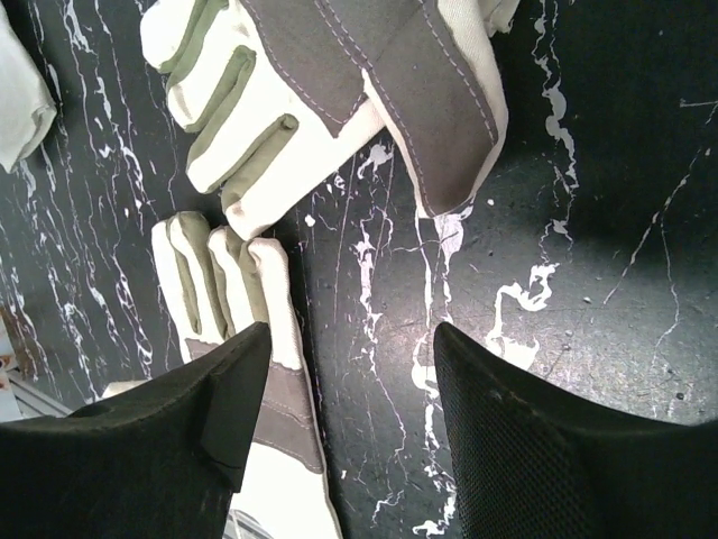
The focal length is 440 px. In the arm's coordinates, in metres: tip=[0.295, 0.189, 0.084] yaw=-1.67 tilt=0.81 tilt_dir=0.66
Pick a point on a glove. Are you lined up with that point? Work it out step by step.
Glove: pixel (273, 78)
Spot straight below the gripper: (441, 280)
Offset right in the image ≈ -0.081 m
Offset up in the image ≈ 0.088 m
Image right, in the arm's axes = (cos(yaw), sin(yaw)) = (cos(-1.67), sin(-1.67)) = (-0.099, -0.995)
Image up, in the arm's axes = (-sin(yaw), cos(yaw)) = (0.995, -0.099)
Move = offset right × image right + offset up × image up = -0.081 × (-0.099, -0.995) + 0.088 × (0.995, -0.099) = (0.096, 0.072) m
New position = tip + move = (0.295, 0.189) + (0.096, 0.072) = (0.391, 0.261) m
Distance to move = √(0.096² + 0.072²) = 0.120 m
Lined up (within 0.02 m)? 0.120 ≥ 0.02, so no
